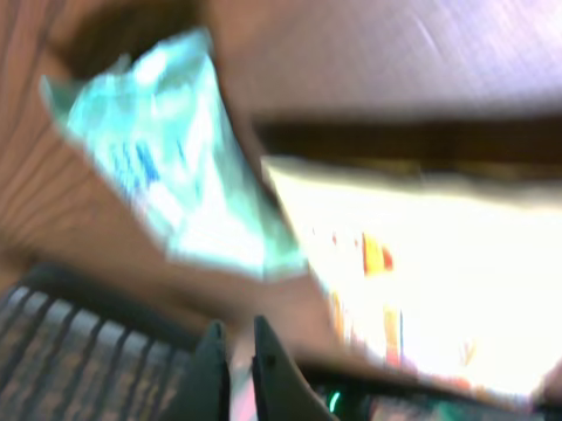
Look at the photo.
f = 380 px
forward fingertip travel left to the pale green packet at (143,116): 5 cm
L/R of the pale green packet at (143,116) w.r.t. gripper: left
